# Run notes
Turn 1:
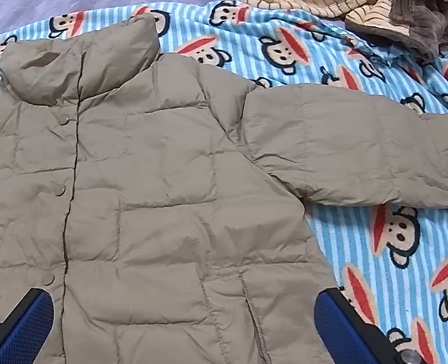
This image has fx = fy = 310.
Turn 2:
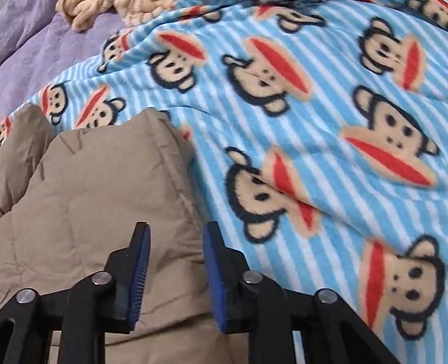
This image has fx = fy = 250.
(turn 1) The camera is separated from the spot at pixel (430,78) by 41.1 cm.
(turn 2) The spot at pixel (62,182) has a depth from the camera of 20.4 cm.
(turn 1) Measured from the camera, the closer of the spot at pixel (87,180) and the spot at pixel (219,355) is the spot at pixel (219,355).
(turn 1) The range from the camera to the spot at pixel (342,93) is 37.6 cm.
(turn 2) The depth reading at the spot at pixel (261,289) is 7.8 cm.
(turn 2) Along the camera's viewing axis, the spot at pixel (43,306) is 6.0 cm out.
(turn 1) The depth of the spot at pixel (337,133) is 34.2 cm.
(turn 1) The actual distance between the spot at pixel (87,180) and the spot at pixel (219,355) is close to 22.9 cm.
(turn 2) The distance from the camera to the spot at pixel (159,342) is 14.2 cm.
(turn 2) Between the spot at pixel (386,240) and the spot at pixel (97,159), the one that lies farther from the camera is the spot at pixel (97,159).
